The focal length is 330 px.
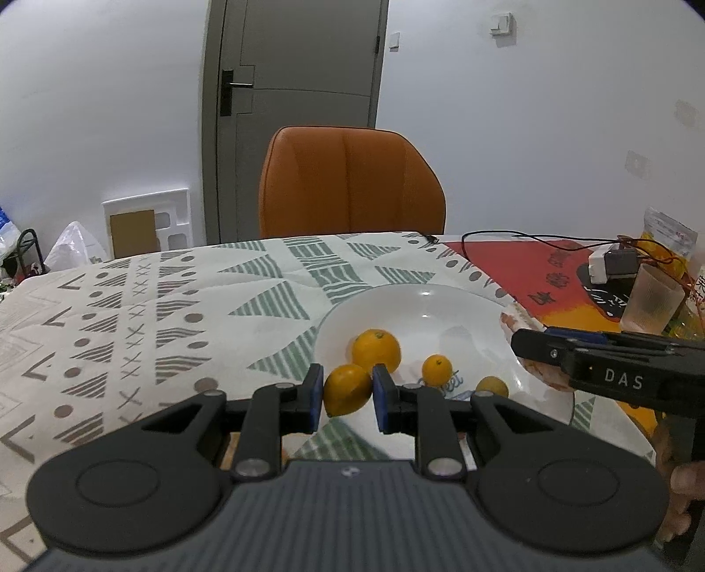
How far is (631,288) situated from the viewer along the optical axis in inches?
18.13

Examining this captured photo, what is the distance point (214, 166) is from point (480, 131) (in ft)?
3.86

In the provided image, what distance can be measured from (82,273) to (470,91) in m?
1.22

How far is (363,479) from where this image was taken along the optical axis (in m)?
0.05

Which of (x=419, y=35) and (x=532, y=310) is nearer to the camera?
(x=532, y=310)

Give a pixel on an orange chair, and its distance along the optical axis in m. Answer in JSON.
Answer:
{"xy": [350, 185], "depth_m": 0.754}

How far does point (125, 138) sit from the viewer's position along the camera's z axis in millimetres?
1132

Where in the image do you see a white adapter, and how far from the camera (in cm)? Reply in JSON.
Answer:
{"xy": [602, 264], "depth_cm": 45.9}

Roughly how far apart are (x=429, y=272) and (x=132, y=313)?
0.36 m

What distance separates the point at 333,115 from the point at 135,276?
1456 mm

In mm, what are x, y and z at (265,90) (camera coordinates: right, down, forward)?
(-395, -959, 1298)

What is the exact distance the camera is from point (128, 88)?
101.1cm

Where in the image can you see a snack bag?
(668, 233)

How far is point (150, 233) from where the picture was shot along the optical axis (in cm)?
136.0

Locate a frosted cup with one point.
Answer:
(652, 304)

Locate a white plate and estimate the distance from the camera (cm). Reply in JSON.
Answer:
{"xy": [441, 308], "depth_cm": 30.6}

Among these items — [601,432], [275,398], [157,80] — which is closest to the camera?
[275,398]

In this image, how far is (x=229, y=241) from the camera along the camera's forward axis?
1.61 meters

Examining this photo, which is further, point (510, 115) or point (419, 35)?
point (419, 35)

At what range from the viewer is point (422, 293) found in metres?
0.31

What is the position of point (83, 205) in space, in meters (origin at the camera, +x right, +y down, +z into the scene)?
(-1.313, -0.437, 1.172)

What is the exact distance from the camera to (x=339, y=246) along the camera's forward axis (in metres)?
0.47
